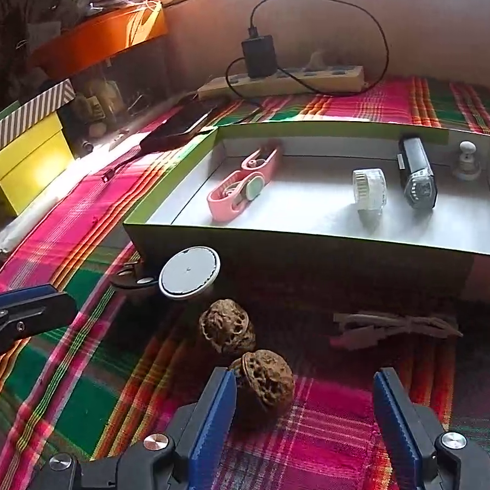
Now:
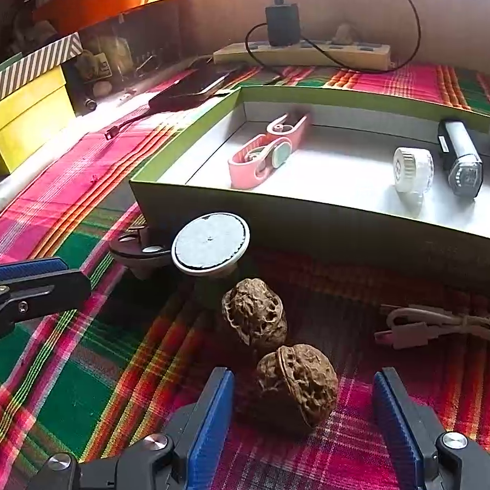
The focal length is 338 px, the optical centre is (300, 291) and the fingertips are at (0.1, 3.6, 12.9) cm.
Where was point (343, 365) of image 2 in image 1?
[302, 366]
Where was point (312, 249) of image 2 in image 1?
[278, 270]
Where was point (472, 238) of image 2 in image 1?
[418, 249]
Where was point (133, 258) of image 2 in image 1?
[130, 289]
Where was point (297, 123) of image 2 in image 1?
[268, 156]
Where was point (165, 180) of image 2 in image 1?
[153, 221]
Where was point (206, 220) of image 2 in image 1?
[185, 253]
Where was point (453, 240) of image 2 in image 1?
[401, 253]
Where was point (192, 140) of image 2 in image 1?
[177, 181]
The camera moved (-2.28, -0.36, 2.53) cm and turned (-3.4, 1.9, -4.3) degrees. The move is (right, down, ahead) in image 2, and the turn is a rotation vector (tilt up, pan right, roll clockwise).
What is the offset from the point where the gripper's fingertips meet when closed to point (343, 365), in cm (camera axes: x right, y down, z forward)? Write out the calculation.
Match in image 1: (302, 366)
Lens distortion: small
Corrected for the turn = (302, 366) rotated by (3.4, -1.9, 4.3) degrees = (286, 345)
Parallax in x = 286 - 343 = -57 px
Pixels from centre = 286 - 300 = -14 px
Depth = (focal length · move right - pixels from centre · move ahead) / parallax = (338 · (-2.28) - (-14) · 2.53) / (-57) = (-770.64 - (-35.42)) / (-57) = -735.22 / (-57) = 12.9 cm
Right of the camera = (x - centre x) · depth / focal length = (343 - 300) · 12.9 / 338 = 1.6 cm
Down from the camera = (y - centre y) · depth / focal length = (365 - 291) · 12.9 / 338 = 2.8 cm
Offset = (right, down, depth) - fingertips = (1.6, 2.8, 12.9) - (0.1, 3.6, 12.9) = (1.5, -0.8, 0.0) cm
Would closing now pinch that exact spot? yes
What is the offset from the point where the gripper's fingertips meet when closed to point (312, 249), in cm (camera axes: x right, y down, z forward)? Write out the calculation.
Match in image 1: (278, 270)
Lens distortion: small
Corrected for the turn = (278, 270) rotated by (3.4, -1.9, 4.3) degrees = (269, 248)
Parallax in x = 269 - 312 = -43 px
Pixels from centre = 269 - 300 = -31 px
Depth = (focal length · move right - pixels from centre · move ahead) / parallax = (338 · (-2.28) - (-31) · 2.53) / (-43) = (-770.64 - (-78.43)) / (-43) = -692.21 / (-43) = 16.1 cm
Right of the camera = (x - centre x) · depth / focal length = (312 - 300) · 16.1 / 338 = 0.6 cm
Down from the camera = (y - centre y) · depth / focal length = (249 - 291) · 16.1 / 338 = -2.0 cm
Offset = (right, down, depth) - fingertips = (0.6, -2.0, 16.1) - (0.1, 3.6, 12.9) = (0.5, -5.6, 3.2) cm
Would closing now pinch that exact spot? no
